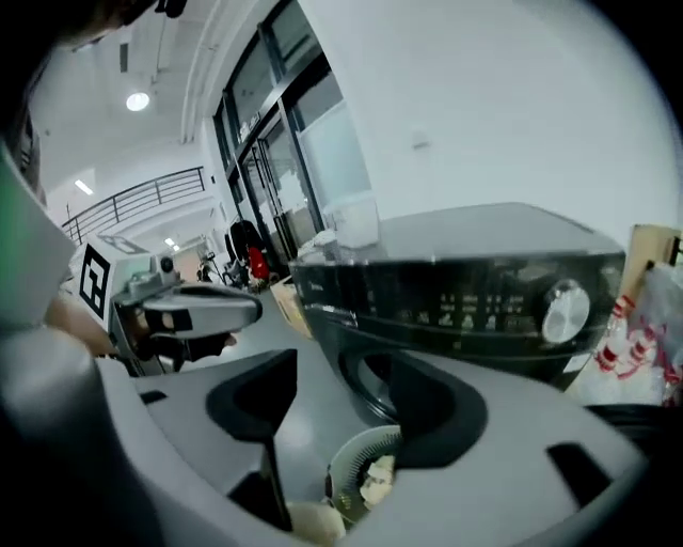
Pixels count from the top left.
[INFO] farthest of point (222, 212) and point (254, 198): Point (222, 212).
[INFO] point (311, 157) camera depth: 5.2ft.
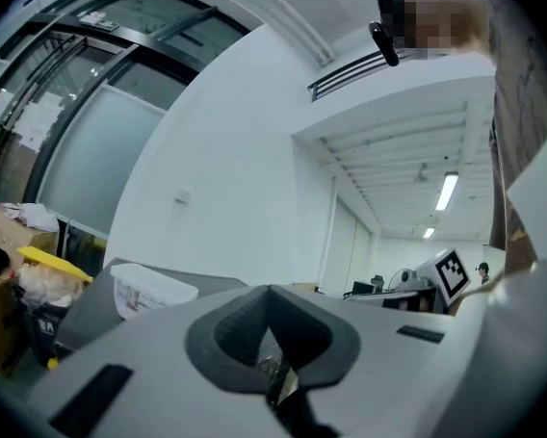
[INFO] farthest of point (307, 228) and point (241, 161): Point (307, 228).
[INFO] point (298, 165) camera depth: 5.5ft.
